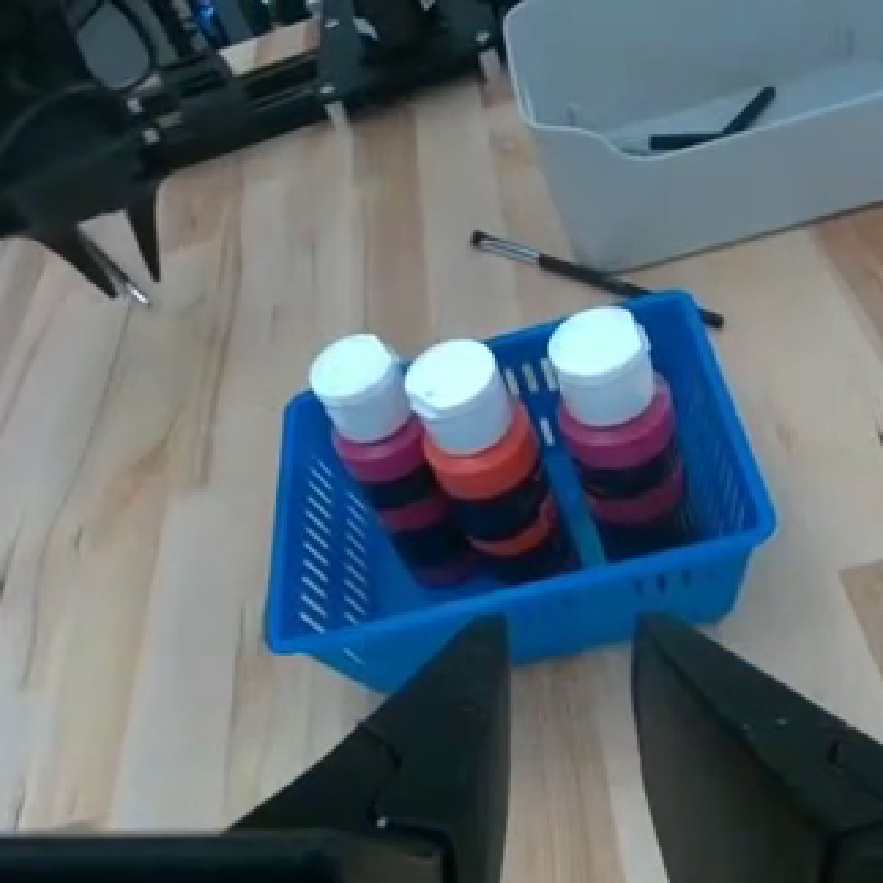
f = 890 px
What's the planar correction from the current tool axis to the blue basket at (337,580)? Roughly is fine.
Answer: left 7 centimetres and down 8 centimetres
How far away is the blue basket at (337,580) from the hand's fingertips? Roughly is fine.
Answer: 21 centimetres
